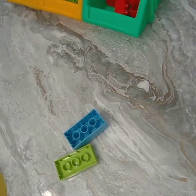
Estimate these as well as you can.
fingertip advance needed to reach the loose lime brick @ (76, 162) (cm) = 16.8
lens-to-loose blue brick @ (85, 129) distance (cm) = 31.0
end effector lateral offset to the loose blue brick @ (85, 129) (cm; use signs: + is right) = -2.3
